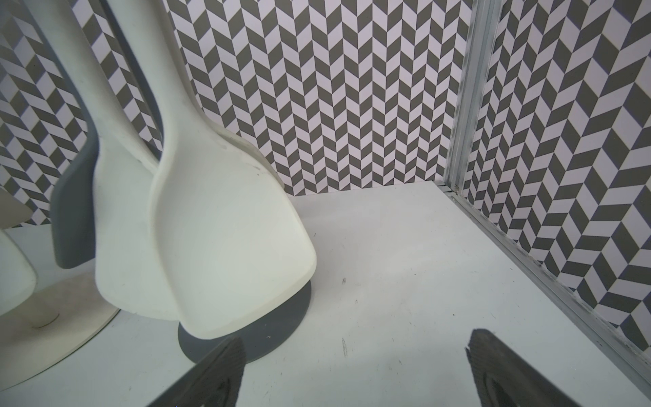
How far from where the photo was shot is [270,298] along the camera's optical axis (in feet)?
0.56

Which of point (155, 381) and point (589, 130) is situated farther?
point (589, 130)

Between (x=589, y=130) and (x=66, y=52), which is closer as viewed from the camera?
(x=66, y=52)

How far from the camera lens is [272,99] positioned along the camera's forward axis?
399 mm

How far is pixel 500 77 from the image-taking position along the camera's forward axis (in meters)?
0.36

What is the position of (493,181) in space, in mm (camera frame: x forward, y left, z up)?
(400, -282, 46)

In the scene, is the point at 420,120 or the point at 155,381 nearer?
the point at 155,381

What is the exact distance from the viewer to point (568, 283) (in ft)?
0.93

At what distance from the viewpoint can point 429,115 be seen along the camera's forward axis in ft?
1.48

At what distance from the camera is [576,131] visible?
10.35 inches

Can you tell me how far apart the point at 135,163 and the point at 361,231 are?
10.98 inches

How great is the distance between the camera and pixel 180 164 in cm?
12.7

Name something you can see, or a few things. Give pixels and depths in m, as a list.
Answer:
- metal rail (521, 258): 0.327 m

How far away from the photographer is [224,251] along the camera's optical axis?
0.491 ft

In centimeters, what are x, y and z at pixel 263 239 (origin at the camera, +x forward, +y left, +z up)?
(16.2, 4.9, -2.0)

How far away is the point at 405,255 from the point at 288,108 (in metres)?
0.31

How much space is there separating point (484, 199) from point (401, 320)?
1.027 ft

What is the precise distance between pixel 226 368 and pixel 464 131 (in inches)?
20.17
